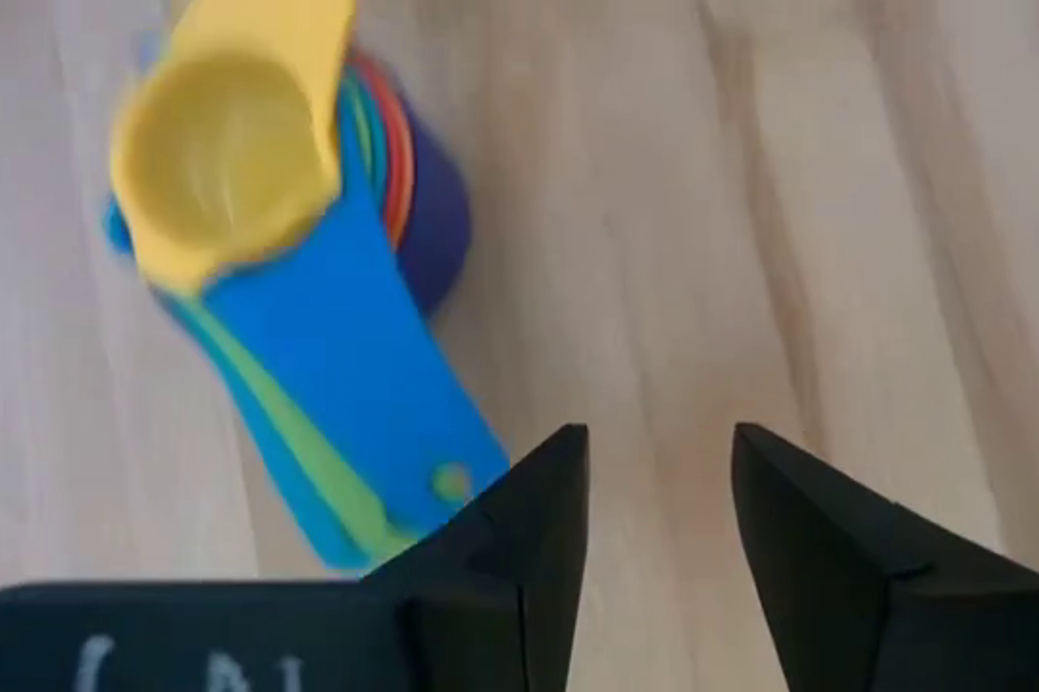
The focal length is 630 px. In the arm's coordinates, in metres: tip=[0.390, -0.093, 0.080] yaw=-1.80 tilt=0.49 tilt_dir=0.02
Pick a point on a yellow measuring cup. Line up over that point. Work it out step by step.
Yellow measuring cup: pixel (224, 141)
Where the gripper would land: (676, 446)
Gap right in the image ≈ -0.107 m
Gap up in the image ≈ 0.075 m
Image right, in the arm's axes = (cos(yaw), sin(yaw)) = (cos(-1.80), sin(-1.80)) = (-0.227, -0.974)
Image up, in the arm's axes = (-sin(yaw), cos(yaw)) = (0.974, -0.227)
Move = gap right × image right + gap up × image up = -0.107 × (-0.227, -0.974) + 0.075 × (0.974, -0.227) = (0.097, 0.087) m
New position = tip + move = (0.390, -0.093) + (0.097, 0.087) = (0.487, -0.006) m
Length of the move = √(0.097² + 0.087²) = 0.130 m
Lined up to begin with (within 0.02 m)? 0.130 ≥ 0.02, so no
